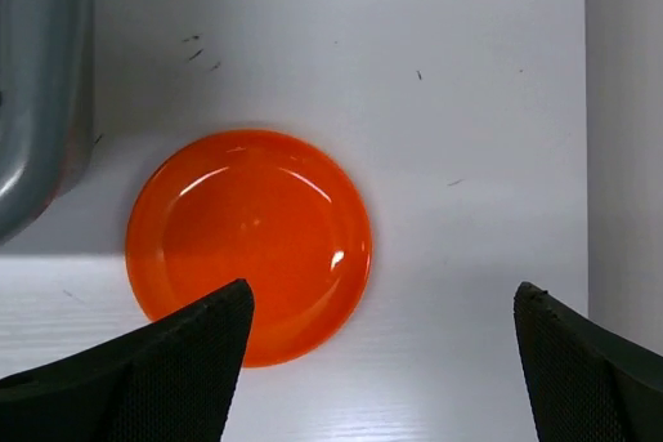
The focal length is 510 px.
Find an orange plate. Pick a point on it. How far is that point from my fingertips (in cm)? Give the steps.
Where the fingertips would meet: pixel (381, 292), depth ≈ 14.9 cm
Orange plate: pixel (254, 205), depth ≈ 33.1 cm
Forward = object depth - fingertip depth = 33.1 - 14.9 = 18.2 cm
Right of the fingertips ≈ -9.1 cm
Down from the fingertips ≈ -3.3 cm
Total distance = √(forward² + right² + down²) = √(18.2² + (-9.1)² + (-3.3)²) = 20.6 cm
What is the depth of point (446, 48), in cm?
37.3
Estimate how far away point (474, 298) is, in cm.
37.5
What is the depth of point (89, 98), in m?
0.307
